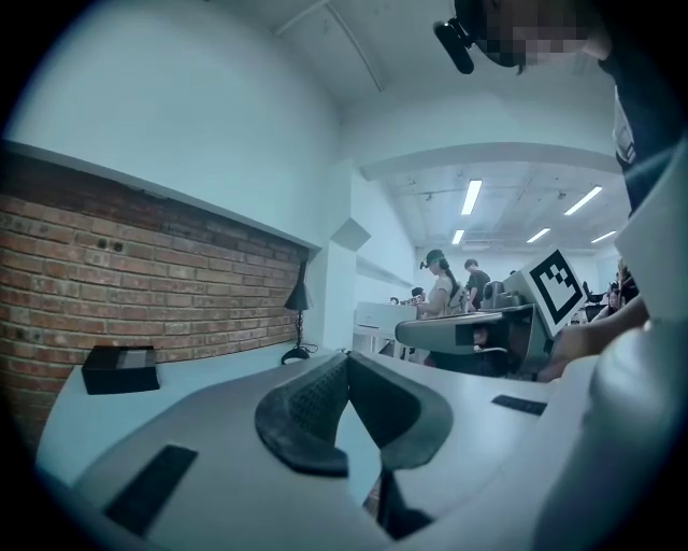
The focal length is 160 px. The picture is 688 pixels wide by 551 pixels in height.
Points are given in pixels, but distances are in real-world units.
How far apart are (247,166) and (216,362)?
92.1 centimetres

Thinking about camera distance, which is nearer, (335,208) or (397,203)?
(335,208)

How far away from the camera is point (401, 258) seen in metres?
3.421

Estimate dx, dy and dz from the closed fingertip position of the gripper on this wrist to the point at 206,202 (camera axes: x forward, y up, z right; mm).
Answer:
(387, 331, -563)

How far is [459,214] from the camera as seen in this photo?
3.417m

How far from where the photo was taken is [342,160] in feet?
4.216

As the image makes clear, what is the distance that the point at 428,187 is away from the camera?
268.4 centimetres

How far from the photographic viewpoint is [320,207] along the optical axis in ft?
3.722

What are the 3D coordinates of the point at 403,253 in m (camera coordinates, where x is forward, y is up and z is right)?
(3.673, 0.453, 1.333)

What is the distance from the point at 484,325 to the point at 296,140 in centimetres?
128.6

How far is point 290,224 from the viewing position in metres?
0.892

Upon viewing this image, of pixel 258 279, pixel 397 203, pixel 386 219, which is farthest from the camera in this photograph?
pixel 397 203

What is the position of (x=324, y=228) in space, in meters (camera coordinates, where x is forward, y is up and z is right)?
(1.150, 0.321, -0.165)

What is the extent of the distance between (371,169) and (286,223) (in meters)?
0.889

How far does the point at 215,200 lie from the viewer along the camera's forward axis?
52.2 cm

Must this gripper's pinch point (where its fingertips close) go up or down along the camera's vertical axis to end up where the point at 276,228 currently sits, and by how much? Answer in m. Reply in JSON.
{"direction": "up", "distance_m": 0.287}

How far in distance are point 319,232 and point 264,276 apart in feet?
1.585

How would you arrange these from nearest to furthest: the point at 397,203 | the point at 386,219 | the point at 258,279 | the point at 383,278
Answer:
the point at 258,279 < the point at 386,219 < the point at 383,278 < the point at 397,203

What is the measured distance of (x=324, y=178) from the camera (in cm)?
116.2

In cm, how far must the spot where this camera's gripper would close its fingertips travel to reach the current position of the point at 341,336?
120.5

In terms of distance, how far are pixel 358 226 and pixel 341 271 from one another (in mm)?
371

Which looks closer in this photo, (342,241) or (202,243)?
(202,243)

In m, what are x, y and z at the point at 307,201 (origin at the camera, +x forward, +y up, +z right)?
(1.015, 0.473, -0.258)

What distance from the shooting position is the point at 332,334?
44.54 inches

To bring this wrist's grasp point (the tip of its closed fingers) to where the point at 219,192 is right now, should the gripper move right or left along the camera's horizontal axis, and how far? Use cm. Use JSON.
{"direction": "left", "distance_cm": 53.4}

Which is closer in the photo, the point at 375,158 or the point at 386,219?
the point at 375,158

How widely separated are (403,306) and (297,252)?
1067mm
